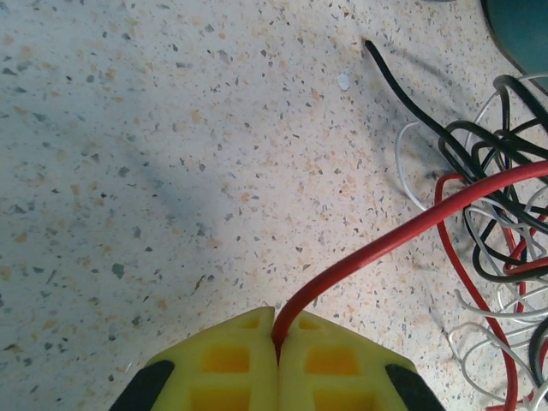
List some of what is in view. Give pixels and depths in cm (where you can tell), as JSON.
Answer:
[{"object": "red cable", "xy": [385, 244]}, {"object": "speckled table", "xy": [128, 171], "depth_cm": 9.9}]

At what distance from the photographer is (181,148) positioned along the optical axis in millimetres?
108

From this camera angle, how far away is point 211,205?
4.39 inches

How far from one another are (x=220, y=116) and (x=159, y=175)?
3.0cm

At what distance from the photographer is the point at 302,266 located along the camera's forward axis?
0.129 m

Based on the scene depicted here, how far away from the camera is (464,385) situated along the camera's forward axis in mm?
177

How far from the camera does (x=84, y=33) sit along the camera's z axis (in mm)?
95

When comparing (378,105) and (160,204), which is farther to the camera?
(378,105)

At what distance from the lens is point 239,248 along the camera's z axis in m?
0.116

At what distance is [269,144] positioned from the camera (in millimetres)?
125

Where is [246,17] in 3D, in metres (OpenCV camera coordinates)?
(-0.010, -0.070, 0.123)

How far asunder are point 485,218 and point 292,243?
13.7 cm

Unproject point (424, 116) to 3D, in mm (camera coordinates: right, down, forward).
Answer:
(75, -44, 166)

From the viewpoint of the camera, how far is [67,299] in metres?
0.089

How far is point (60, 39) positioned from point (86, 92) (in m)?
0.015

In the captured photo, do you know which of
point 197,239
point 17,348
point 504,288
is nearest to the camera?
point 17,348

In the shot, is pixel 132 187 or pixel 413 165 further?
pixel 413 165
